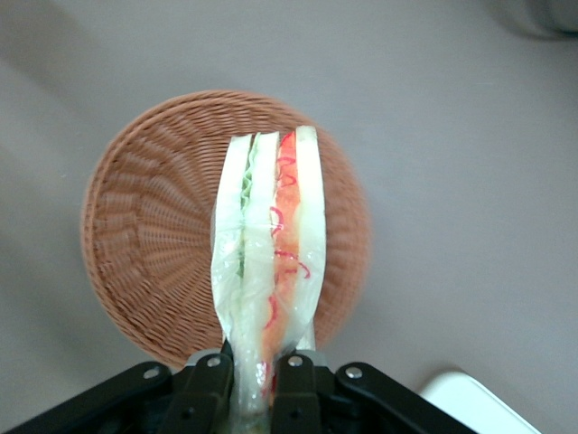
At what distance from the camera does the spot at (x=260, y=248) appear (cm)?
I'd estimate 14.6 cm.
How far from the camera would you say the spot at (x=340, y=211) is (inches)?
It's 14.0 in away.
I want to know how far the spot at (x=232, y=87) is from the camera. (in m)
Roughly 0.387 m from the viewpoint.
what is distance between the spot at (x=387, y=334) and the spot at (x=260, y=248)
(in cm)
31.4 cm or so.
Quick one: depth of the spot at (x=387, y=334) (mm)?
Approximately 407 mm.
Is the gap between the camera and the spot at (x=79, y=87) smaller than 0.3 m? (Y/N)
N
